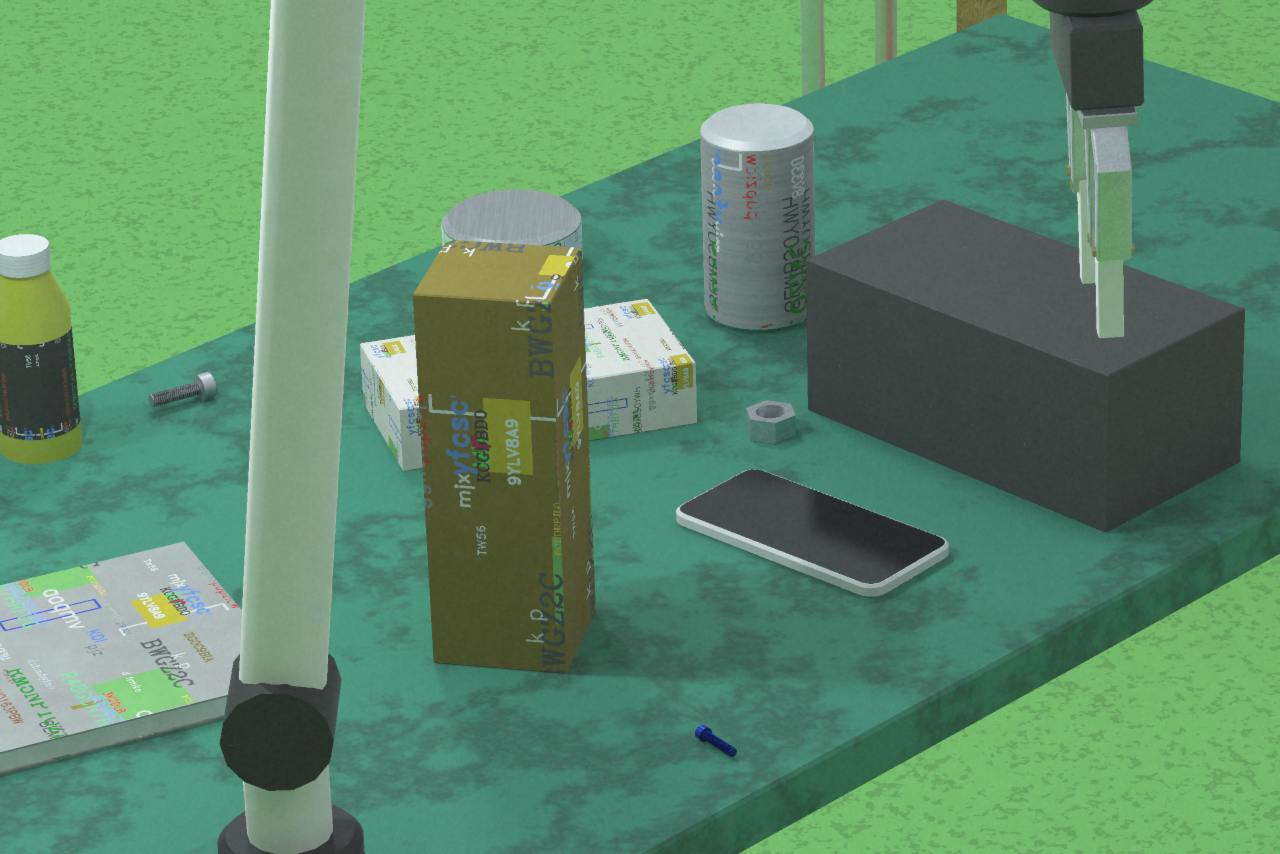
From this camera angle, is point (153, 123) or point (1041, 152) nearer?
point (1041, 152)

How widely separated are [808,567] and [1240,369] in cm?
27.3

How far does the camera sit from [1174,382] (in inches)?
97.51

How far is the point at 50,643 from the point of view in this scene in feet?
7.79

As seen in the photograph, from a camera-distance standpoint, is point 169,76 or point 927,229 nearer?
point 927,229

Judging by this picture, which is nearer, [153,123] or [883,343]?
[883,343]

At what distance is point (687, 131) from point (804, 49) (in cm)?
89.9

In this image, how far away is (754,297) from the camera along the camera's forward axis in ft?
8.86

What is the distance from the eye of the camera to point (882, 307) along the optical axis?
2.54 metres

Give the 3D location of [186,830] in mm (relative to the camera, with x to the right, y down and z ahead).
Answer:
(-220, 195, 2228)

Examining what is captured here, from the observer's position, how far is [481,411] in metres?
2.30

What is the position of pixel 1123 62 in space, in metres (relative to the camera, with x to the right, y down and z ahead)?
(0.204, -0.154, 1.943)

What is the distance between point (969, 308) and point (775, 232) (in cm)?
20.3

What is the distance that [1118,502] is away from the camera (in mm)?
2474

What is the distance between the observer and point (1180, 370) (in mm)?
2477

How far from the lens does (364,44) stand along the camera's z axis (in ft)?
17.30

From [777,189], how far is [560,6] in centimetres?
272.0

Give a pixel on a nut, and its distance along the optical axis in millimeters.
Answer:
(770,422), 2577 millimeters
